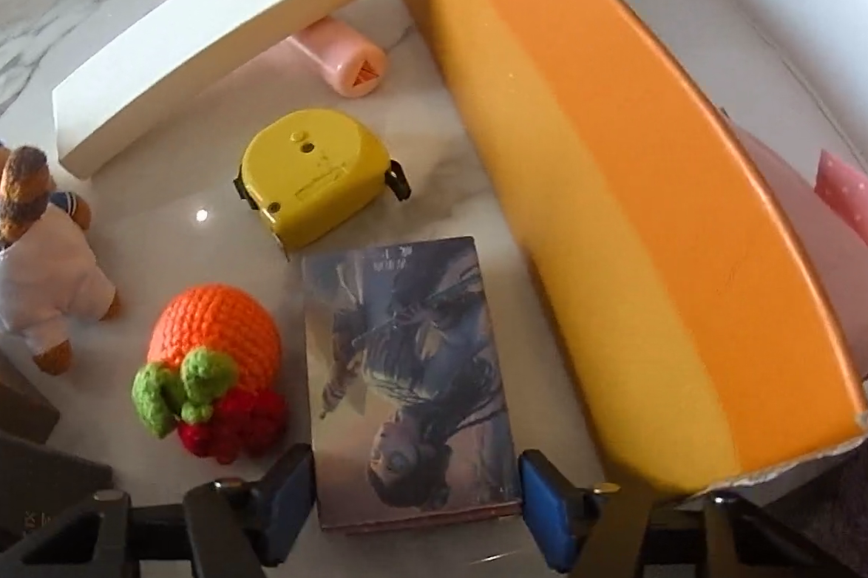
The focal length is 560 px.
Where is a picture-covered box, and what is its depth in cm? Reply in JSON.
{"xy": [410, 372], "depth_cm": 15.9}
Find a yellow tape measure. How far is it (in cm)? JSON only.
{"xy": [318, 176], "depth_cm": 19.4}
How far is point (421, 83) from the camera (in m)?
0.240
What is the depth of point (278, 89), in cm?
24.1
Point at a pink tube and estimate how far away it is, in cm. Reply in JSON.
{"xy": [347, 61], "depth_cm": 21.5}
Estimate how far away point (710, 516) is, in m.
0.079
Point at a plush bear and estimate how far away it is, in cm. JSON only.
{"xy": [15, 246], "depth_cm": 14.2}
